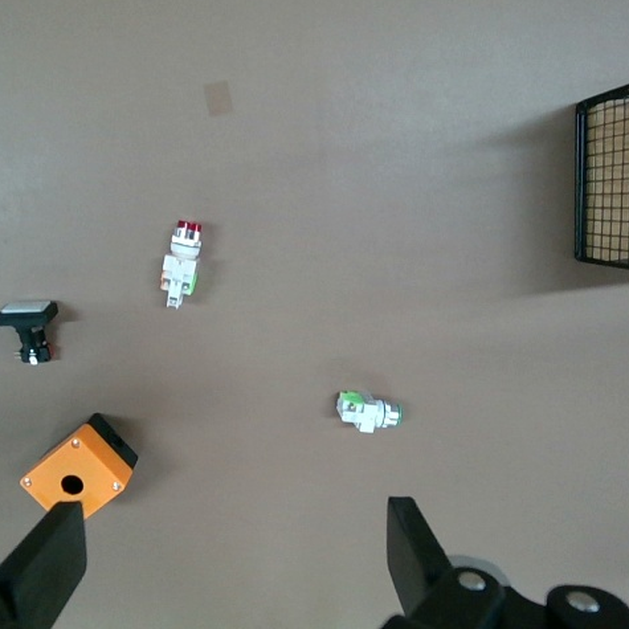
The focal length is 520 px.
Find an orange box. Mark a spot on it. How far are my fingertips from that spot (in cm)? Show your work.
Where the fingertips would meet: pixel (239, 511), depth ≈ 16.4 cm
Orange box: pixel (81, 465), depth ≈ 48.7 cm
Ahead = object depth − fingertip depth = 48.7 − 16.4 = 32.3 cm
Right of the fingertips ≈ -17.1 cm
Down from the fingertips ≈ 7.9 cm
Total distance = √(ahead² + right² + down²) = √(32.3² + (-17.1)² + 7.9²) = 37.4 cm
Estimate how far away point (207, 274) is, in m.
0.522
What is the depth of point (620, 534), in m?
0.604
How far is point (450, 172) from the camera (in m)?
0.508
